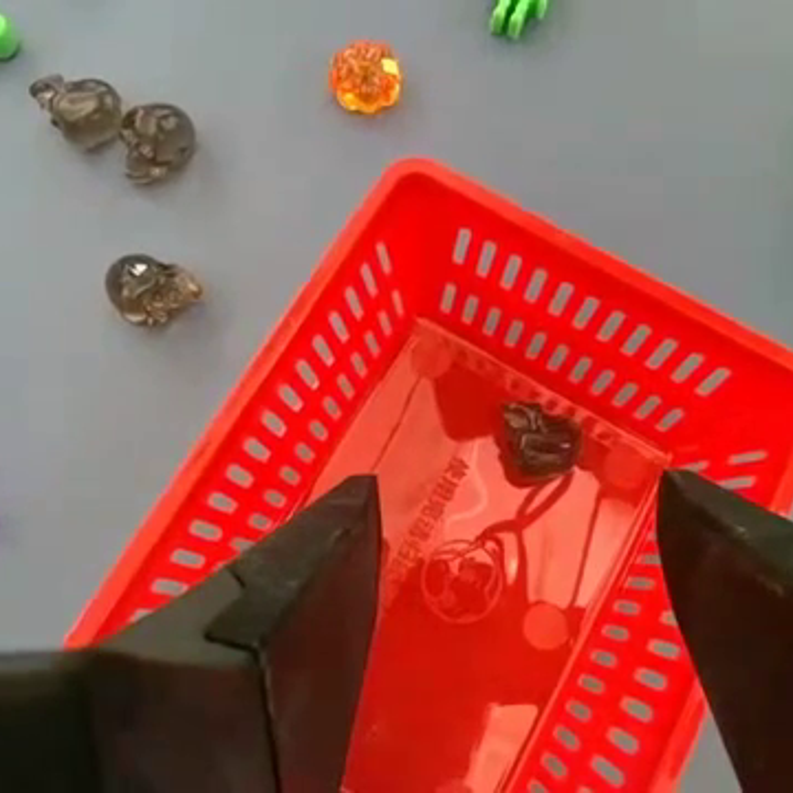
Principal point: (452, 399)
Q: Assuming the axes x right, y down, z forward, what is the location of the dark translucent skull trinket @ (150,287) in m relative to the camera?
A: [-0.083, -0.029, 0.200]
